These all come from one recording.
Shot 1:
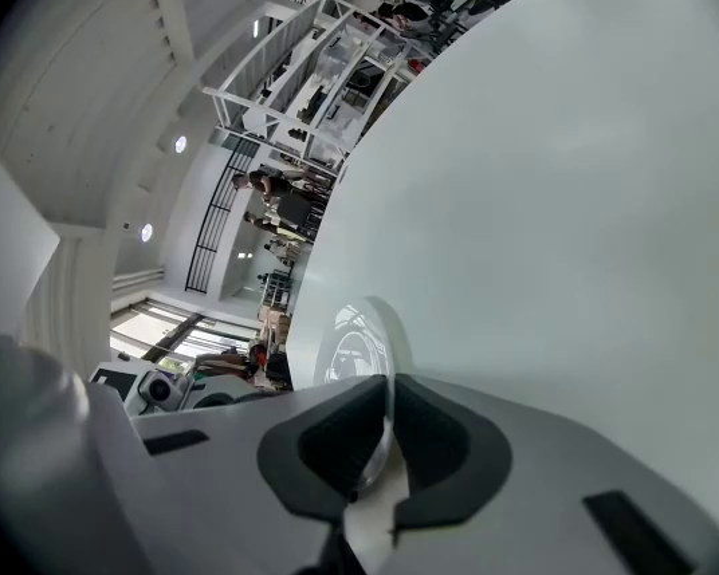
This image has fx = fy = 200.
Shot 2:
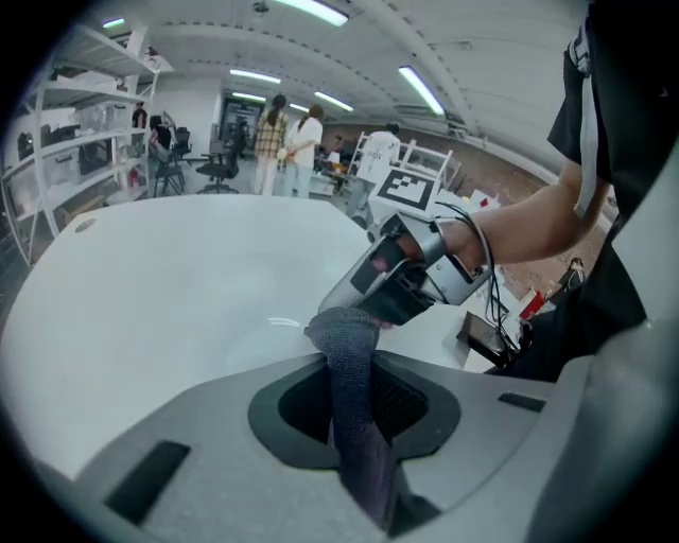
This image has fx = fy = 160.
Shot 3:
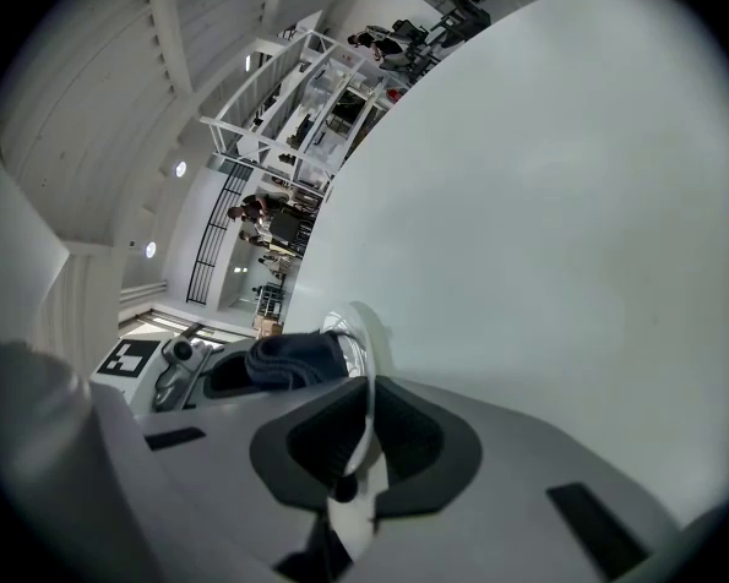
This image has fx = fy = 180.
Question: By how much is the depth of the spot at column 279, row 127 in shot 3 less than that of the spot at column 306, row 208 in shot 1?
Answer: 1.14 m

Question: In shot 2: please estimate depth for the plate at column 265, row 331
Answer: 0.17 m

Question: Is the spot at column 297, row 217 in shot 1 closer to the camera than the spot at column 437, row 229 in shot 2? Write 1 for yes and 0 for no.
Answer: 0

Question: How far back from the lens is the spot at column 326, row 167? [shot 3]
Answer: 1.63 m

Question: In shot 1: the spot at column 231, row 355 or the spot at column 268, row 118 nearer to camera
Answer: the spot at column 268, row 118

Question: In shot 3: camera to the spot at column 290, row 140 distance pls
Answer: 1.47 m

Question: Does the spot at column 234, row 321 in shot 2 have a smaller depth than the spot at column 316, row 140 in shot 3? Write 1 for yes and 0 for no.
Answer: 1

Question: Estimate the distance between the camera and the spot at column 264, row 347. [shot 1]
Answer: 2.83 m

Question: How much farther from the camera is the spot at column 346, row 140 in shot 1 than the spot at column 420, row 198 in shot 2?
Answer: 1.51 m

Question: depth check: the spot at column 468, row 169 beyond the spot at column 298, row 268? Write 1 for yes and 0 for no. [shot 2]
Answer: 1

